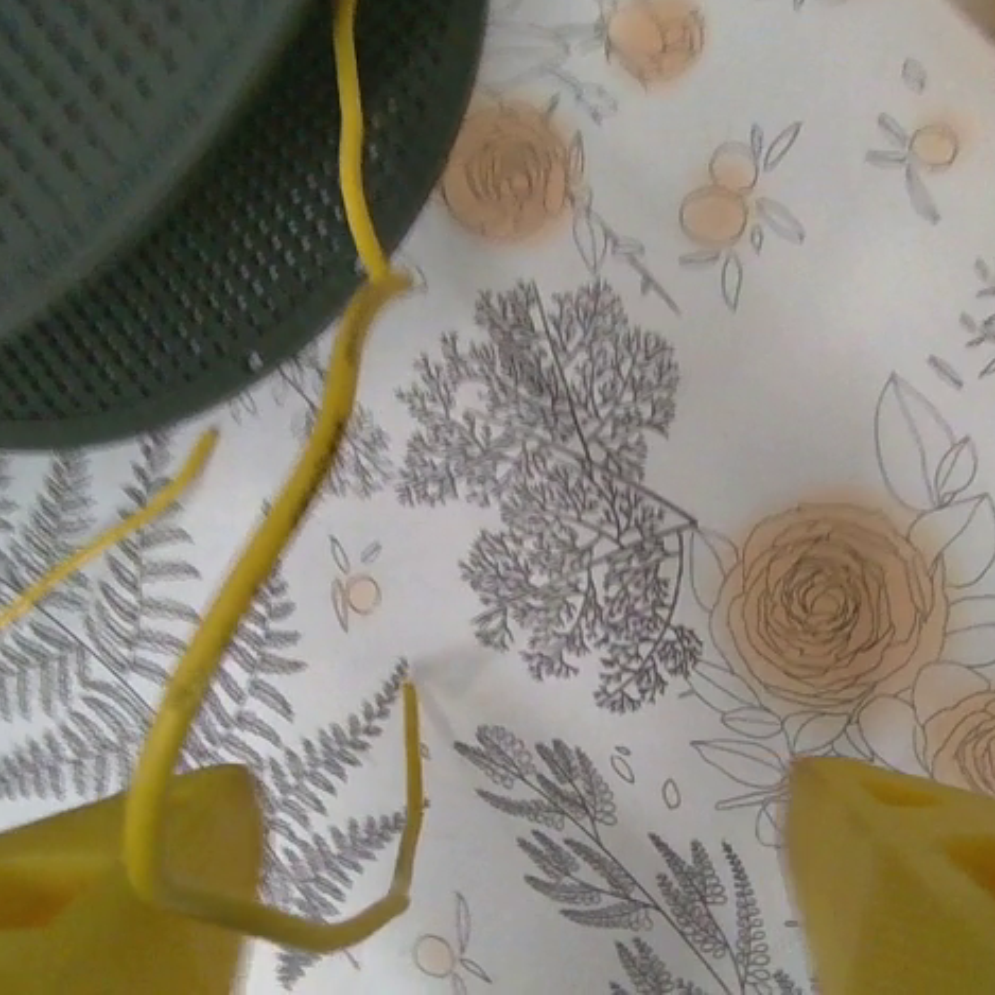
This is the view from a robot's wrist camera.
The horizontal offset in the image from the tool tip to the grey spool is 6 centimeters to the left.
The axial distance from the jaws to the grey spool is 11 centimeters.
